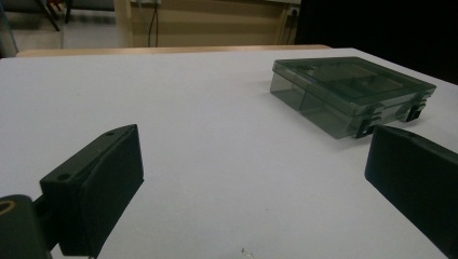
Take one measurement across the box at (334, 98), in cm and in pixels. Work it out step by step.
Physical size: about 20.5 cm
Edge pixels: (278, 98), (428, 98)
Size in pixels = 428 - 278 = 150 px
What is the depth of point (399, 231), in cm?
17.2
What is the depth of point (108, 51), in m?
0.446
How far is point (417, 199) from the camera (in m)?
0.076
